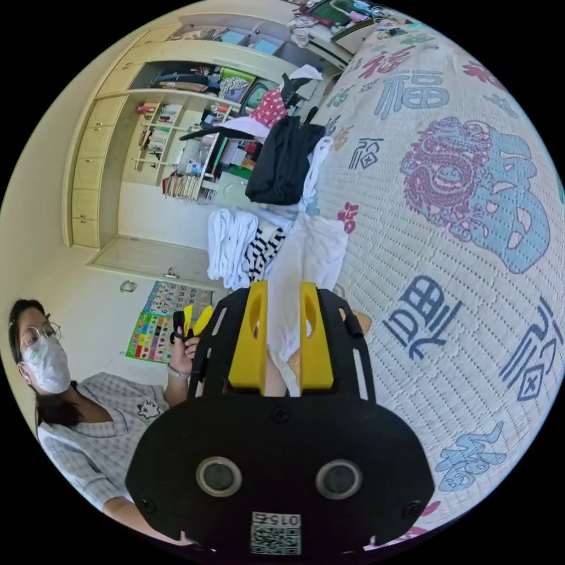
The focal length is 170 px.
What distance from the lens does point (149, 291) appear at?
1.435 meters

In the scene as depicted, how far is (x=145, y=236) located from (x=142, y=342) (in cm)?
185.3

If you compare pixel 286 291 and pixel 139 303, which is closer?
pixel 286 291

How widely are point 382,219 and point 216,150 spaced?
2.035m

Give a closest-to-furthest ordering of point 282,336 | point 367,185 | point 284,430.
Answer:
point 284,430 → point 367,185 → point 282,336

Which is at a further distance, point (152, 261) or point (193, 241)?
point (193, 241)

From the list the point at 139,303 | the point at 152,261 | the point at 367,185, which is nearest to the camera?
the point at 367,185

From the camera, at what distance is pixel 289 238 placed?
0.941ft

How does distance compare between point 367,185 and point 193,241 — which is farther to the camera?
point 193,241

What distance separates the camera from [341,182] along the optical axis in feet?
0.632

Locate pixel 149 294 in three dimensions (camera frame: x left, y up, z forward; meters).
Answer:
(1.360, -0.083, 1.404)

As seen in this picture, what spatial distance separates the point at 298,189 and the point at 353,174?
0.122m

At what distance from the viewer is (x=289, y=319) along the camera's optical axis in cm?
24.3

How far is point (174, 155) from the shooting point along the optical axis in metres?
1.440

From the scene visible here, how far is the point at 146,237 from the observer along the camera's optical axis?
2.017 metres

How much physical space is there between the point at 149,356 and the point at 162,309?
50.1 centimetres

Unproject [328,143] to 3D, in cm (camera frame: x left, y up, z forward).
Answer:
(-8.3, 24.6, 21.7)

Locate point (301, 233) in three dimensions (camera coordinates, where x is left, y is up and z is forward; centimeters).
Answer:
(-3.3, 8.5, 26.0)

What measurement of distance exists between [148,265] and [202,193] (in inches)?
44.00

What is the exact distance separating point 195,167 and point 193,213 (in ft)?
2.279

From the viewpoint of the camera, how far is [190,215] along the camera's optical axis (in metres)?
2.048

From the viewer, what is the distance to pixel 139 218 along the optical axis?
1811 millimetres

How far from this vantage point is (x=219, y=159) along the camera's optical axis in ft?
4.750
